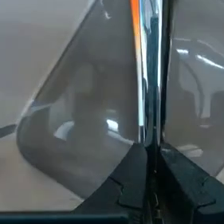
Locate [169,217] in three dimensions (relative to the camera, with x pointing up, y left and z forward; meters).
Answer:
(-0.035, -0.019, 0.083)

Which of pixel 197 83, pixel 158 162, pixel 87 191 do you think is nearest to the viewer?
pixel 158 162

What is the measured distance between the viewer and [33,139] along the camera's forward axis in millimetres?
171

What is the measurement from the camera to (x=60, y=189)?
174 mm

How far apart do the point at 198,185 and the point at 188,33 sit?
0.11m

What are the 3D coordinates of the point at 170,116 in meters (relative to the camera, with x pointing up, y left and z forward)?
(-0.003, -0.036, 0.156)

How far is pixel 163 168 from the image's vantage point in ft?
0.29

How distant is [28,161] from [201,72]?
123 mm

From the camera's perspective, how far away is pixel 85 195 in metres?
0.17

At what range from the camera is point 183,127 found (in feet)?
0.51

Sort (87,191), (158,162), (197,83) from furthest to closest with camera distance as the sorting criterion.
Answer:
(87,191) > (197,83) > (158,162)

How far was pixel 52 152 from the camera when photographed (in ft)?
0.56

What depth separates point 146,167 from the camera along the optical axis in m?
0.08

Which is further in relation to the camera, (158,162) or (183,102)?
(183,102)

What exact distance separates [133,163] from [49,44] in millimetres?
106

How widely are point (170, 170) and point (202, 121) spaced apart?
85 mm

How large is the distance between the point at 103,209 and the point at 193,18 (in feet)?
0.41

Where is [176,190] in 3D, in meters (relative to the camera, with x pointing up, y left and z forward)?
(-0.022, -0.018, 0.072)

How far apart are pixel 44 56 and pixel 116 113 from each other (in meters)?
0.06

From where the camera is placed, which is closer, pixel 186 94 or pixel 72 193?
pixel 186 94

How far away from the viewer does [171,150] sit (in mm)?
95

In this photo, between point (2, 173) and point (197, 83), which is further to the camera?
point (2, 173)

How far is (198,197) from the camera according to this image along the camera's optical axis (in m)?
0.06
